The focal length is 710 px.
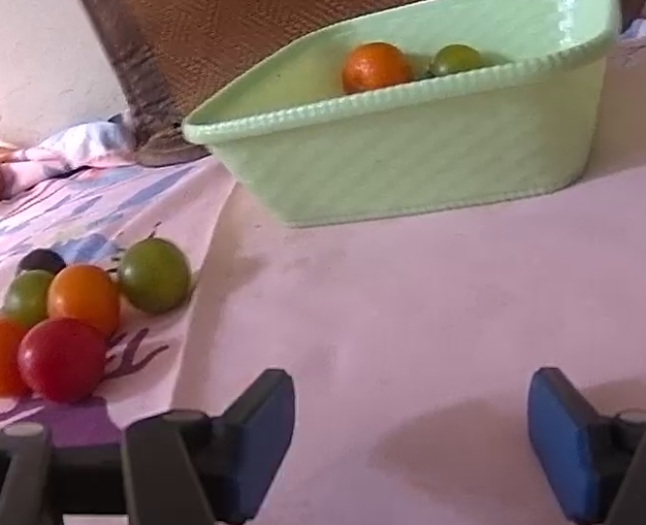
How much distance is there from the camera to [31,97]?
54.7 centimetres

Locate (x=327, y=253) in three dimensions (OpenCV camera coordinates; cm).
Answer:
(0.2, -0.3, 26.2)

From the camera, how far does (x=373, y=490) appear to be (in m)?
0.161

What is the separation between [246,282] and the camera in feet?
0.861

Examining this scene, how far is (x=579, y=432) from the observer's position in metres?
0.097

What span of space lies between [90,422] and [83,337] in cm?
2.9

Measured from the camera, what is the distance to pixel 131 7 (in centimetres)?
49.5

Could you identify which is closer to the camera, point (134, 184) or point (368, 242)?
point (368, 242)

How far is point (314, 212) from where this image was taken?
0.281 meters

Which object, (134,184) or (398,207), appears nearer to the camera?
(398,207)

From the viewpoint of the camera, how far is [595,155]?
10.21 inches

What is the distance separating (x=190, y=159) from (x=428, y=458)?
1.067ft

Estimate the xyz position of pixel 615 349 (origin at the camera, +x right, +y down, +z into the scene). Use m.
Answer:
(0.072, 0.023, 0.170)

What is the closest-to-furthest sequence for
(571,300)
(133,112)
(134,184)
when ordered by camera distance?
(571,300) < (134,184) < (133,112)

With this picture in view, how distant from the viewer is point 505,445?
158mm

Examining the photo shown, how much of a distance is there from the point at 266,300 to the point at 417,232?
58 mm

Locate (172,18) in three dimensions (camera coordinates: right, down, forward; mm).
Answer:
(-112, -174, 497)

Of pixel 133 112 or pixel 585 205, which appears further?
pixel 133 112

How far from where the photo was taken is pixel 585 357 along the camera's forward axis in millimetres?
172

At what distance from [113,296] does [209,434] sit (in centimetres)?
16.8

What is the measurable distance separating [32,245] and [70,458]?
0.330 meters

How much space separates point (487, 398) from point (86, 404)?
0.433 feet

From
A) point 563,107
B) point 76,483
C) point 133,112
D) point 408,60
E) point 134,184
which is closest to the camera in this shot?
point 76,483
